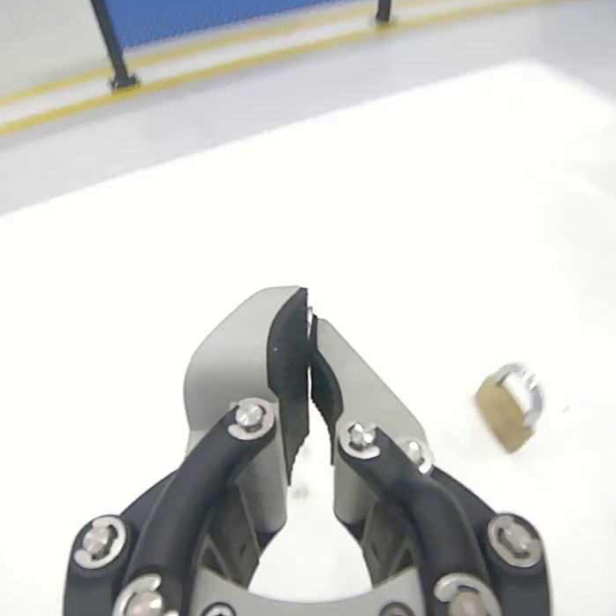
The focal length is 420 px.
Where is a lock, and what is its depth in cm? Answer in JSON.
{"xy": [510, 407], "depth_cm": 26.2}
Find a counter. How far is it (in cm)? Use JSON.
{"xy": [52, 299], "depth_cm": 36.4}
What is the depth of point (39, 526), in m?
0.25
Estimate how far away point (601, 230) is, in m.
0.41
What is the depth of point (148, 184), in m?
0.46
